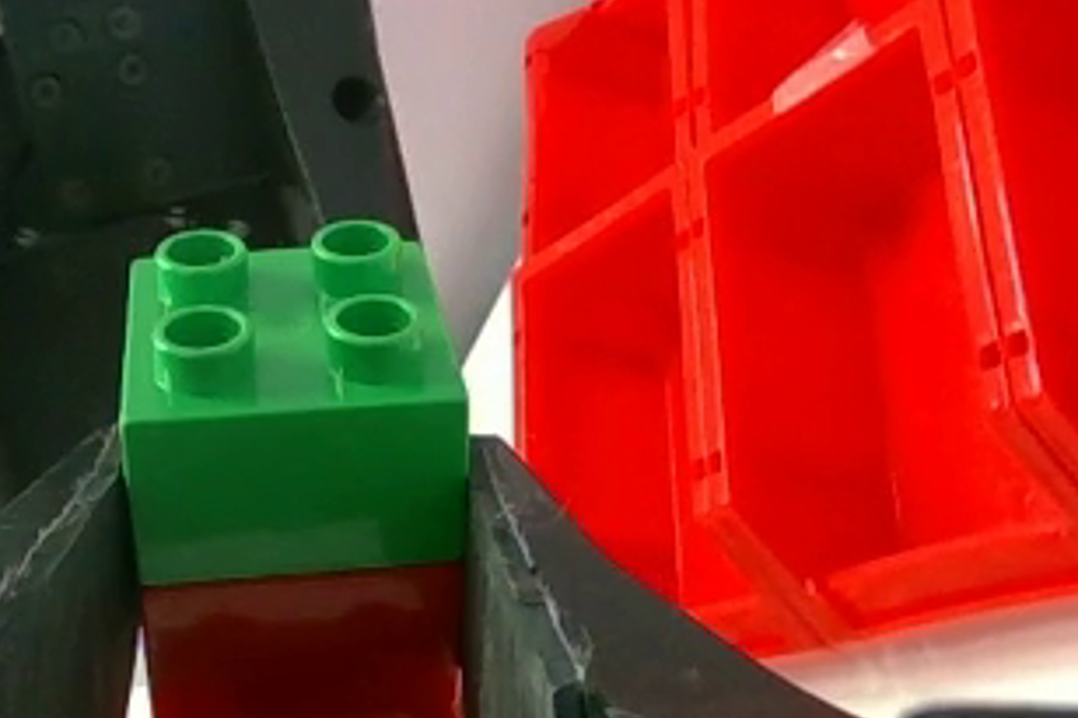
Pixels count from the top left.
Not the length, the width: how wide is the green brick @ column 292, row 373, in cm?

Approx. 3.1cm.

If I'm looking through this camera, how far away is the green brick @ column 292, row 373, in cm?

Approx. 13.0cm.

